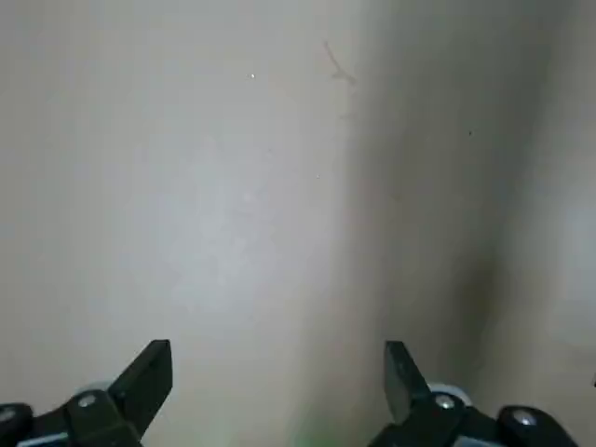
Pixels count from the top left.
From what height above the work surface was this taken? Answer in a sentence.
The camera is 56.2 centimetres above the work surface.
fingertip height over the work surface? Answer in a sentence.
The tool tip's height over the work surface is 42.2 centimetres.
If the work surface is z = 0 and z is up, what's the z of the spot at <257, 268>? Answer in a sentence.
The spot at <257, 268> is 0.0 centimetres above the work surface.
